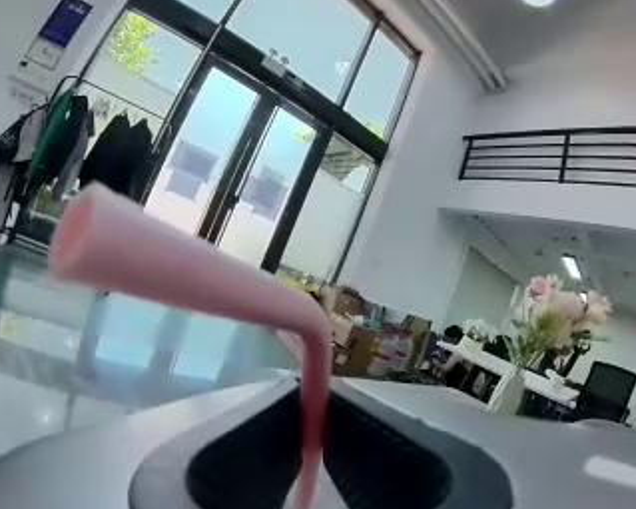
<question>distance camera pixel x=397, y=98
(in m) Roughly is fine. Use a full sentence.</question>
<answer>Relative to the camera, pixel x=397, y=98 sits at a depth of 3.9 m.</answer>
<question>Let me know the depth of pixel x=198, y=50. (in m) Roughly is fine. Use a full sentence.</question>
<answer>From the viewpoint of this photo, pixel x=198, y=50 is 2.5 m away.</answer>
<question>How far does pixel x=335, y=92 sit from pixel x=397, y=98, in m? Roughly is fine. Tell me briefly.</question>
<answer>The straight-line distance between pixel x=397, y=98 and pixel x=335, y=92 is 1.1 m.</answer>
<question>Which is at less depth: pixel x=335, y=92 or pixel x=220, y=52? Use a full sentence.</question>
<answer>Out of pixel x=335, y=92 and pixel x=220, y=52, closest to the camera is pixel x=220, y=52.</answer>
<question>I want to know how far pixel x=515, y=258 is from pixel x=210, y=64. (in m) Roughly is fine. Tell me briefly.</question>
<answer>Pixel x=515, y=258 and pixel x=210, y=64 are 6.5 m apart.</answer>
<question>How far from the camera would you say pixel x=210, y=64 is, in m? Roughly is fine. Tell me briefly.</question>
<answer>The picture puts pixel x=210, y=64 at a depth of 2.6 m.</answer>
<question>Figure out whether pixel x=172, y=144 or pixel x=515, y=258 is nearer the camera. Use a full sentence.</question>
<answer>Comparing how far pixel x=515, y=258 and pixel x=172, y=144 are from the camera, the nearer is pixel x=172, y=144.</answer>
